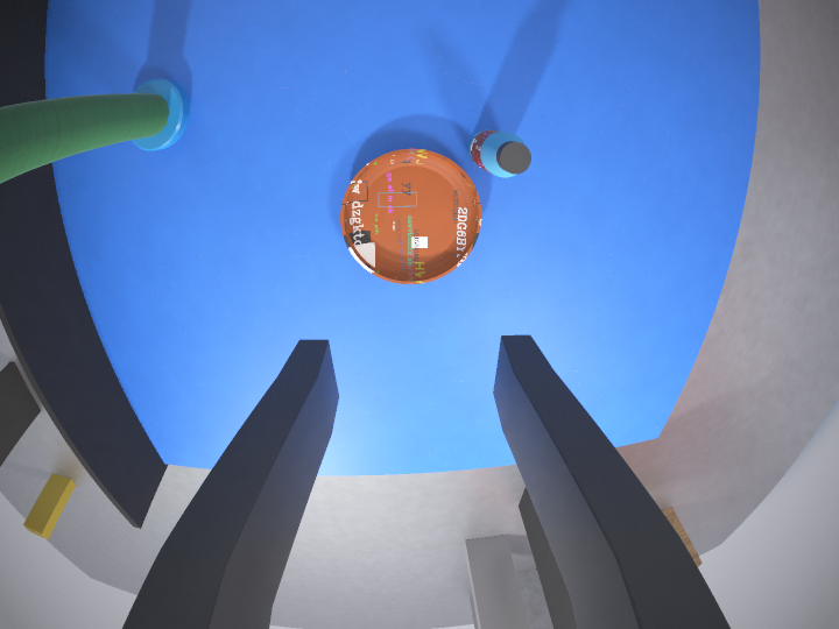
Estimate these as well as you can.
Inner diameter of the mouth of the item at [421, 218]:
15.4 centimeters
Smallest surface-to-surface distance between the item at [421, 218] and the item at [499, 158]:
1.6 centimeters
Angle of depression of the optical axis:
61 degrees
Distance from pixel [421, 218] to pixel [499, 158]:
14.0 centimeters
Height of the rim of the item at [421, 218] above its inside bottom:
1.5 centimeters
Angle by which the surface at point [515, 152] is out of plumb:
90 degrees
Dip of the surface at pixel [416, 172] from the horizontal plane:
0 degrees
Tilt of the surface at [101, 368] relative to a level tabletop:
90 degrees
